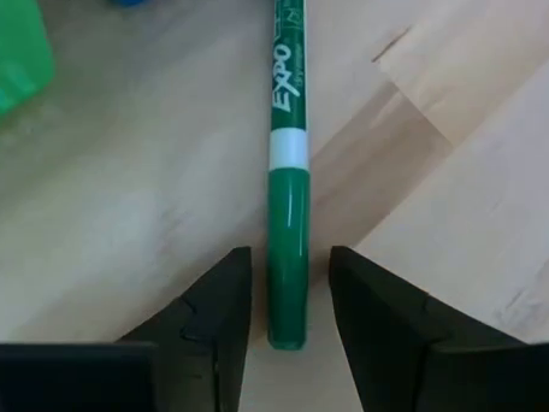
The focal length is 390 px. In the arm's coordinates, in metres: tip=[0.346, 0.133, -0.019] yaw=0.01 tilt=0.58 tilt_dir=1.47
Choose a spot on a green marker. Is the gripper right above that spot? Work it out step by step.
Green marker: at (288, 159)
Going straight down, the gripper lands at: (293, 267)
Offset right in the picture ≈ -0.003 m
Offset up in the picture ≈ 0.028 m
Picture right, in the arm's axes = (cos(yaw), sin(yaw)) = (cos(0.01), sin(0.01)) = (1.000, 0.010)
Picture up, in the arm's axes = (-sin(yaw), cos(yaw)) = (-0.010, 1.000)
Move = offset right × picture right + offset up × picture up = -0.003 × (1.000, 0.010) + 0.028 × (-0.010, 1.000) = (-0.003, 0.028) m
Target = tip + move = (0.346, 0.133) + (-0.003, 0.028) = (0.343, 0.161) m
Distance to move = √((-0.003)² + 0.028²) = 0.028 m
Lined up (within 0.02 m)? 0.028 ≥ 0.02, so no
